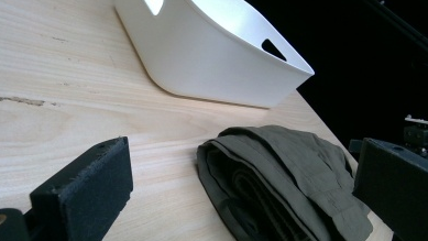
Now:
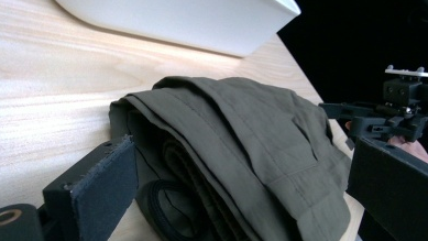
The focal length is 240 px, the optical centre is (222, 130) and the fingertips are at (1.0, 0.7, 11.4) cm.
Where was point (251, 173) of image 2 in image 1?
[297, 189]
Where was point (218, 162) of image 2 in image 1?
[276, 181]
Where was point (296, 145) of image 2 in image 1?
[324, 172]
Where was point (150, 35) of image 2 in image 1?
[207, 98]
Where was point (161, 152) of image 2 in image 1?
[230, 178]
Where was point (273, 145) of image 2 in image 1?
[308, 172]
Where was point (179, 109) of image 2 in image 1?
[246, 148]
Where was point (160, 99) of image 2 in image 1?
[231, 142]
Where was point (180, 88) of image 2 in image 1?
[241, 135]
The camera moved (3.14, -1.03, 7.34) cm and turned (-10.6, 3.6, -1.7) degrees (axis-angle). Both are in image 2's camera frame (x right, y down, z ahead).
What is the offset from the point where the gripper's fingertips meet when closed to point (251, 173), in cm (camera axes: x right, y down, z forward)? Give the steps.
Same point in image 1: (297, 189)
Lens distortion: small
With the camera's turn undone = (297, 189) rotated by (10.6, -3.6, 1.7) degrees = (278, 145)
Disparity in y = 145 - 173 = -28 px
Pixels from centre = 145 - 130 = 15 px
Depth = (focal length * move down - pixels from centre * move ahead) / disparity = (240 * (-1.03) - 15 * 7.34) / (-28) = (-247.2 - 110.1) / (-28) = -357.3 / (-28) = 12.8 cm
Right of the camera = (x - centre x) * depth / focal length = (251 - 222) * 12.8 / 240 = 1.5 cm
Down from the camera = (y - centre y) * depth / focal length = (173 - 130) * 12.8 / 240 = 2.3 cm
From the fingertips = (right, down, depth) - fingertips = (1.5, 2.3, 12.8) - (1.0, 0.7, 11.4) = (0.5, 1.6, 1.4) cm
Between the fingers? no
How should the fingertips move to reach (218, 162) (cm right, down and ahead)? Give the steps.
Same point in image 1: (276, 181)
Lens distortion: small
With the camera's turn undone = (276, 181) rotated by (10.6, -3.6, 1.7) degrees = (258, 137)
Disparity in x = 258 - 218 = 40 px
Pixels from centre = 258 - 222 = 36 px
Depth = (focal length * move right - pixels from centre * move ahead) / disparity = (240 * 3.14 - 36 * 7.34) / 40 = (753.6 - 264.24) / 40 = 489.36 / 40 = 12.2 cm
Right of the camera = (x - centre x) * depth / focal length = (218 - 222) * 12.2 / 240 = -0.2 cm
Down from the camera = (y - centre y) * depth / focal length = (162 - 130) * 12.2 / 240 = 1.6 cm
From the fingertips = (right, down, depth) - fingertips = (-0.2, 1.6, 12.2) - (1.0, 0.7, 11.4) = (-1.2, 0.9, 0.8) cm
Between the fingers? maybe
